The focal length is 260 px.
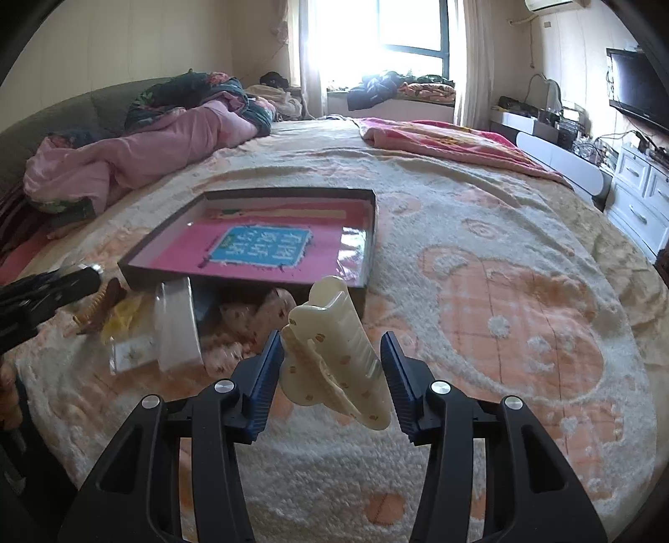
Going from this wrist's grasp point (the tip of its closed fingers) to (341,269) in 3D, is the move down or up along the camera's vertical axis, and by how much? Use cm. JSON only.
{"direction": "up", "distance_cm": 4.2}

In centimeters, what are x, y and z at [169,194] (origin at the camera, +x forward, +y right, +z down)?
(53.2, -40.8, -20.1)

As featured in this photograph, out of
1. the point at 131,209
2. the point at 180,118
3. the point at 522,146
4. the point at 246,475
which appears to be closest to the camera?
the point at 246,475

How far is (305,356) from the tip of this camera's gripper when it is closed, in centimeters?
2.7

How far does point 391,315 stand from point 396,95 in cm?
281.1

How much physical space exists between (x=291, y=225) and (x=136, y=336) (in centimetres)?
24.9

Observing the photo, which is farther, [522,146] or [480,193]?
[522,146]

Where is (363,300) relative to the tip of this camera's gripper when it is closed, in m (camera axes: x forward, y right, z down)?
(0.074, 0.024, -0.016)

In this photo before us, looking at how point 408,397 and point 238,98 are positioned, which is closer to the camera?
point 408,397

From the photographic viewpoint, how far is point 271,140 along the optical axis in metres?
0.974

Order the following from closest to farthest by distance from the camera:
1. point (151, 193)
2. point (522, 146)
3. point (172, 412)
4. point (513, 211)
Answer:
point (172, 412) → point (513, 211) → point (151, 193) → point (522, 146)

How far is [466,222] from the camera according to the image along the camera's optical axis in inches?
13.98

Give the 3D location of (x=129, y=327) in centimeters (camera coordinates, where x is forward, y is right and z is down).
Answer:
(19.9, -20.7, 5.4)

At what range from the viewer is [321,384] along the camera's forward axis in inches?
4.17

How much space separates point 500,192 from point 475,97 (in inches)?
96.66

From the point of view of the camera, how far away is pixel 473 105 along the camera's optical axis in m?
1.913

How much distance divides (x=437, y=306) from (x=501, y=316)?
6.8cm

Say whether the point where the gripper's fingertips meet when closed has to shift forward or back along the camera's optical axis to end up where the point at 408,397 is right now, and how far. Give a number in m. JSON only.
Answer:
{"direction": "back", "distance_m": 0.057}

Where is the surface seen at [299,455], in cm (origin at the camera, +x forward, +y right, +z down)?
(12.4, -1.9, 10.7)

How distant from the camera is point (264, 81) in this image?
2043 mm

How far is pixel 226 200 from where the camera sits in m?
0.411

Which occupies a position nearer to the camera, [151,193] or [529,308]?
[529,308]

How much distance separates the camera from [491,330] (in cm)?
19.6

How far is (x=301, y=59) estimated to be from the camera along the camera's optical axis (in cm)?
185.4

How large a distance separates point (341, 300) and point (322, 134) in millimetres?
1085

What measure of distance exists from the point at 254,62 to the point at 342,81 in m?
1.043

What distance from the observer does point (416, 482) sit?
0.354 feet
